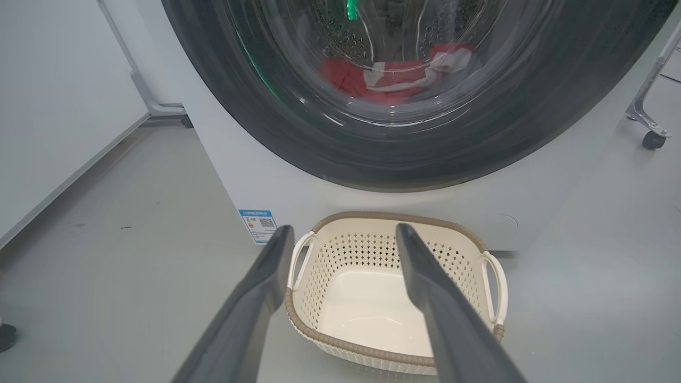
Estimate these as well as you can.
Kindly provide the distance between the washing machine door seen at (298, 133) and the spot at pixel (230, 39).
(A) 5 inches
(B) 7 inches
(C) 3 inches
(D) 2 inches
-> (A) 5 inches
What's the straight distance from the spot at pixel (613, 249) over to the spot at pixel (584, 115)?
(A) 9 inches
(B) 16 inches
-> (B) 16 inches
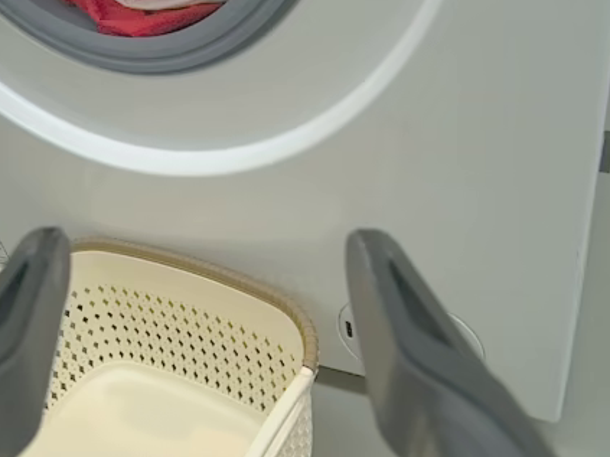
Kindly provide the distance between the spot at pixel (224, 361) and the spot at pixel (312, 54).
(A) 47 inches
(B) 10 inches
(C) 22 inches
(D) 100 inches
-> (B) 10 inches
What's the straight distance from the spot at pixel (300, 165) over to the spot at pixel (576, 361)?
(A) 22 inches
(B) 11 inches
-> (B) 11 inches
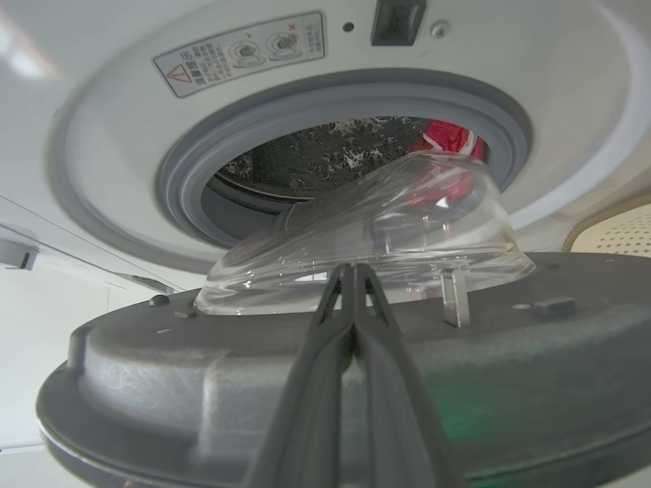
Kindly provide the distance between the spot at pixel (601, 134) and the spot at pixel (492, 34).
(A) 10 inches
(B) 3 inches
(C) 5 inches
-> (C) 5 inches
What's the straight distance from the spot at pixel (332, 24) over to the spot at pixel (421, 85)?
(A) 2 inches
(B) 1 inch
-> (A) 2 inches
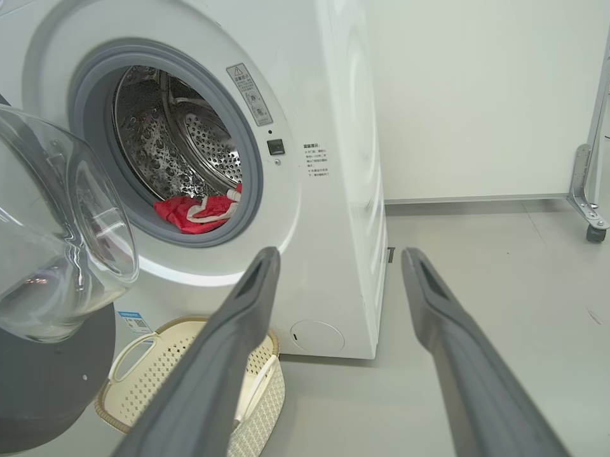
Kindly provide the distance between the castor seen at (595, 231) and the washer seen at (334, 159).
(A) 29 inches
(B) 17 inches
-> (A) 29 inches
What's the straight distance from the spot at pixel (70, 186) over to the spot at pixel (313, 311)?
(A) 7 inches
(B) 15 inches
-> (B) 15 inches
